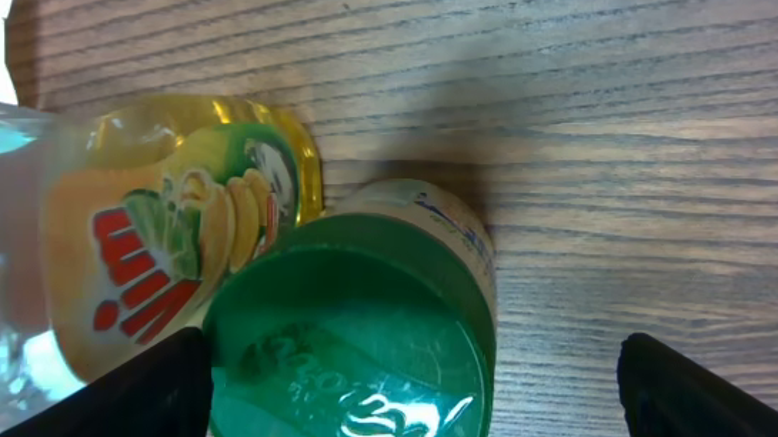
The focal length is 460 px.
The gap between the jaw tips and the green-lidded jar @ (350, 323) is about 0.017 m.
